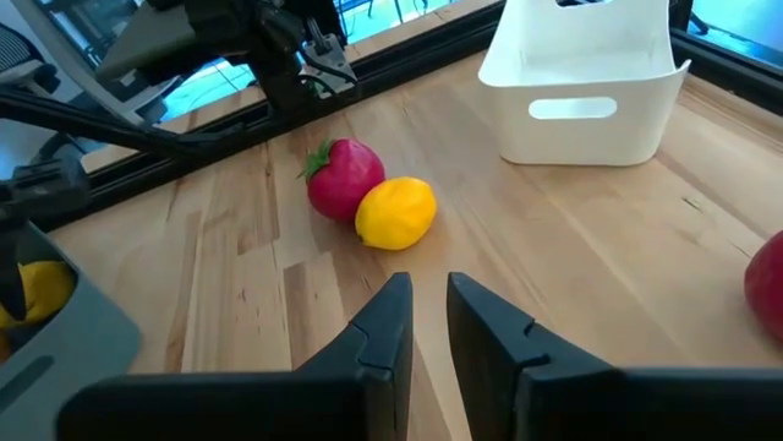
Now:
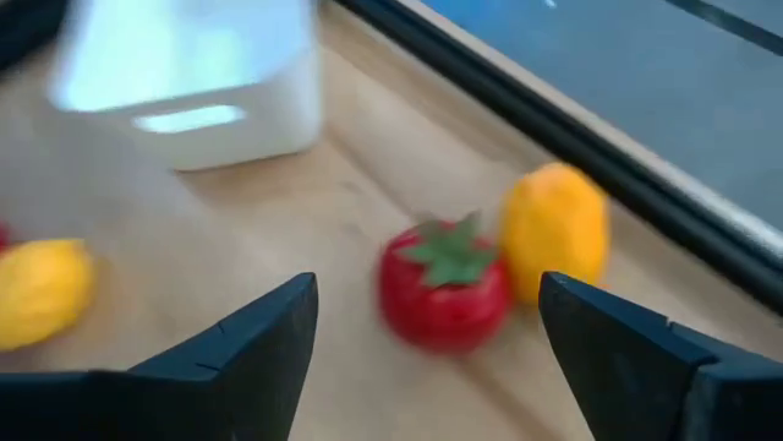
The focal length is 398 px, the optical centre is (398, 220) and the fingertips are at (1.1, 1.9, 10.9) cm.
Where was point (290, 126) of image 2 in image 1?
[643, 136]
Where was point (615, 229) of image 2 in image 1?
out of view
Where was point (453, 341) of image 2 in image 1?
out of view
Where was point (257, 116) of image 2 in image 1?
[627, 116]
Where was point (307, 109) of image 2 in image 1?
[661, 126]
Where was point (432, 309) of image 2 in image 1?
out of view
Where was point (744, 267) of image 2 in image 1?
out of view
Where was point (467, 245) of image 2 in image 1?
out of view
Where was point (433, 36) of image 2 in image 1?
out of view
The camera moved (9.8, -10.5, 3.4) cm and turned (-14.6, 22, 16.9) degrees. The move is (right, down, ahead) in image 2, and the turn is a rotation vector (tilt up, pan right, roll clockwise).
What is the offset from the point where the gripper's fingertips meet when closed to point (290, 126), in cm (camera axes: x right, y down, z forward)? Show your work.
Match in image 1: (643, 136)
Lens distortion: small
Without the rotation = (643, 136) rotated by (14.6, -22, -16.9) degrees = (434, -5)
Disparity in x = 434 - 290 = 144 px
Pixels from centre = 434 - 398 = 36 px
Depth = (focal length · move right - pixels from centre · move ahead) / disparity = (398 · 9.8 - 36 · 3.4) / 144 = (3900.4 - 122.4) / 144 = 3778 / 144 = 26.2 cm
Right of the camera = (x - centre x) · depth / focal length = (290 - 398) · 26.2 / 398 = -7.1 cm
Down from the camera = (y - centre y) · depth / focal length = (126 - 220) · 26.2 / 398 = -6.2 cm
Offset = (right, down, depth) - fingertips = (-7.1, -6.2, 26.2) - (1.1, 1.9, 10.9) = (-8.2, -8.1, 15.3) cm
Between the fingers? no
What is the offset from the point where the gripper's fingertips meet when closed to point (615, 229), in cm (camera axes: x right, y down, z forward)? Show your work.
Match in image 1: out of view, so can't triangulate
Estimated depth ≈ 23.6 cm
Right of the camera = (x - centre x) · depth / focal length = (615 - 398) · 23.6 / 398 = 12.9 cm
Down from the camera = (y - centre y) · depth / focal length = (229 - 220) · 23.6 / 398 = 0.5 cm
Offset = (right, down, depth) - fingertips = (12.9, 0.5, 23.6) - (1.1, 1.9, 10.9) = (11.8, -1.4, 12.7) cm
Between the fingers? no
